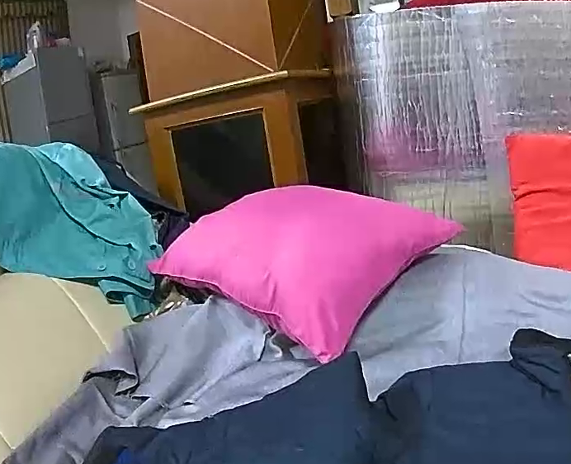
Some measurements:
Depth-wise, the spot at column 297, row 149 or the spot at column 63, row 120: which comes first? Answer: the spot at column 297, row 149
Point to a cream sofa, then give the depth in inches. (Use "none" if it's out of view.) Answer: column 24, row 331, 28 inches
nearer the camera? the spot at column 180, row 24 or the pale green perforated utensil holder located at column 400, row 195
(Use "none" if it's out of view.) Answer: none
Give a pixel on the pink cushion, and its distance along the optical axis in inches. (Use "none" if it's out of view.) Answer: column 307, row 258, 29 inches
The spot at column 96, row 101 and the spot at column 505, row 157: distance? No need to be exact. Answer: 172 inches
